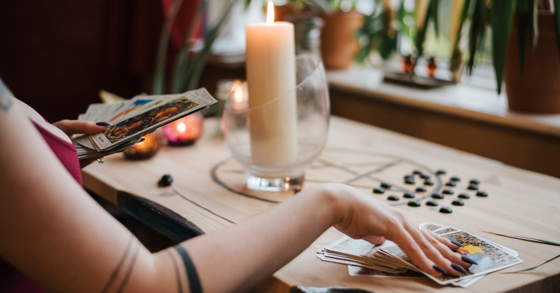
- the lit tealight candle at pixel (184, 130) depth value: 1221 mm.
- object width the glass candle holder at pixel (274, 133): 142 mm.
- nearest pick (the glass candle holder at pixel (274, 133), the stack of tarot cards at pixel (404, 267)): The stack of tarot cards.
- depth at the terracotta flower pot at pixel (339, 39): 1771 mm.
